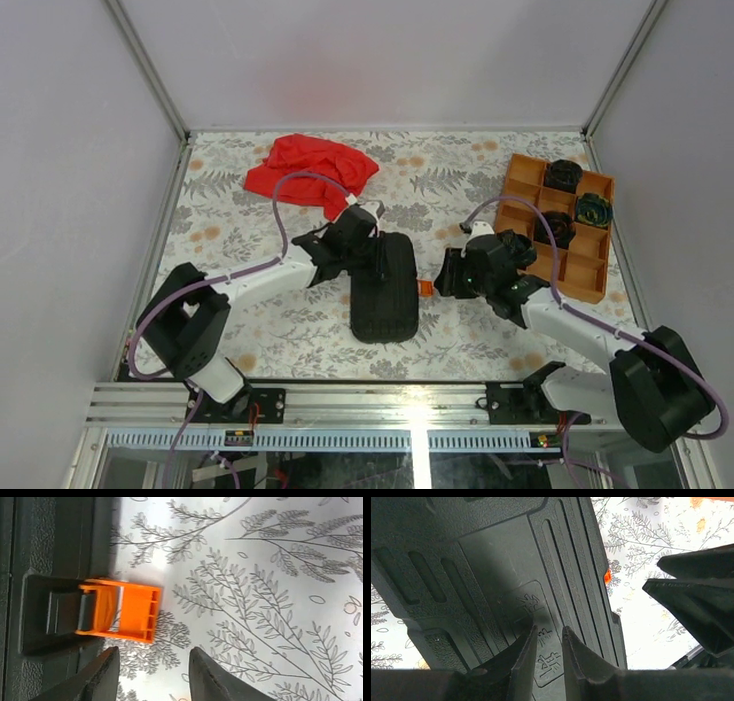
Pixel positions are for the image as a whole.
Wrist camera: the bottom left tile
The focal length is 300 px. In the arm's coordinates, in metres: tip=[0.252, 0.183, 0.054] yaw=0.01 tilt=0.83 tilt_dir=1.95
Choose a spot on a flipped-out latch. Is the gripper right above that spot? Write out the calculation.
Flipped-out latch: at (121, 609)
Where the gripper would land: (182, 638)
Error right in the image ≈ -0.039 m
Error up in the image ≈ 0.017 m
Image right, in the arm's axes = (cos(yaw), sin(yaw)) = (cos(0.01), sin(0.01)) = (1.000, 0.010)
Image up, in the arm's axes = (-sin(yaw), cos(yaw)) = (-0.010, 1.000)
Move = error right * image right + error up * image up = -0.039 * (1.000, 0.010) + 0.017 * (-0.010, 1.000) = (-0.039, 0.017) m
Target = tip + move = (0.252, 0.183) + (-0.039, 0.017) = (0.213, 0.200) m
Distance to move = sqrt((-0.039)^2 + 0.017^2) = 0.043 m
Lined up (within 0.02 m)? 0.043 >= 0.02, so no
